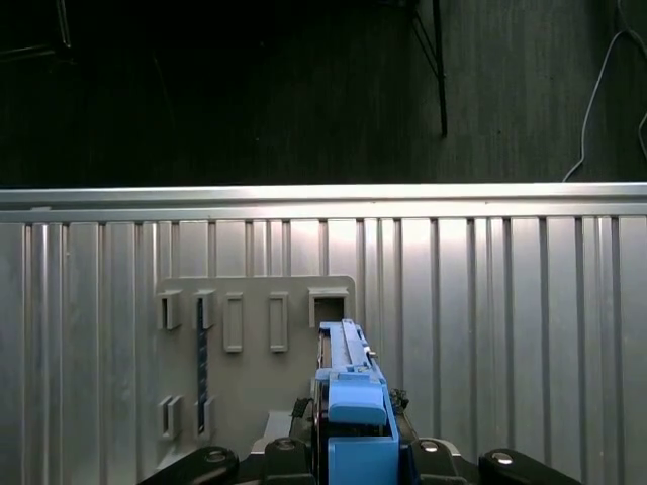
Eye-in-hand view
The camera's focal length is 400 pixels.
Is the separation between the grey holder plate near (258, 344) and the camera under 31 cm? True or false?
False.

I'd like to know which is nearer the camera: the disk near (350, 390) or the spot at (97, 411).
The disk near (350, 390).

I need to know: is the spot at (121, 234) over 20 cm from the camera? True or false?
True.

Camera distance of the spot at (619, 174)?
119.6 cm.

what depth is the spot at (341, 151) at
120.0 cm.

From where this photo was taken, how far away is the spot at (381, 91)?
120.4 cm.

